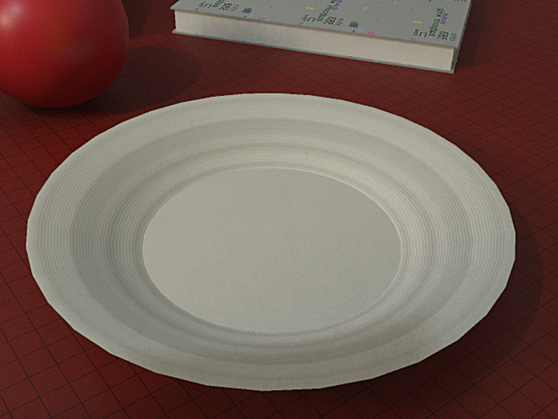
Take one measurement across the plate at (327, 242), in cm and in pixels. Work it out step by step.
Actual size ≈ 16.3 cm
Opposite edges: (26, 242), (514, 242)
Size in the image = 514 - 26 = 488 px
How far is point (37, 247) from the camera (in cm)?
22.9
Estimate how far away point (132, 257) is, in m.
0.249
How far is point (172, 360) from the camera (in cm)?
19.3
